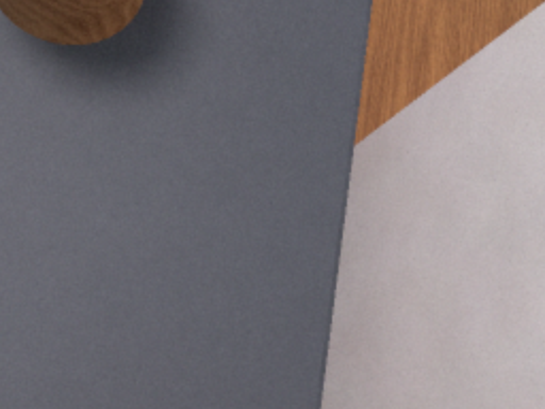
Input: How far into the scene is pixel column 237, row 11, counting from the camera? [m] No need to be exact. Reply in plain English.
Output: Pixel column 237, row 11 has a depth from the camera of 0.17 metres.
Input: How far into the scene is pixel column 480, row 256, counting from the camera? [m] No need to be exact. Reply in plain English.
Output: Pixel column 480, row 256 has a depth from the camera of 0.60 metres.
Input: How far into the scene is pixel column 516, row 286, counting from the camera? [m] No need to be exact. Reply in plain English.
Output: Pixel column 516, row 286 has a depth from the camera of 0.54 metres.
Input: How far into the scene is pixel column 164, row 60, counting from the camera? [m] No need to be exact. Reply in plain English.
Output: Pixel column 164, row 60 has a depth from the camera of 0.16 metres.
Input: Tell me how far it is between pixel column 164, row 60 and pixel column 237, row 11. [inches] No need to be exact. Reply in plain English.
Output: The actual distance between pixel column 164, row 60 and pixel column 237, row 11 is close to 1 inch.
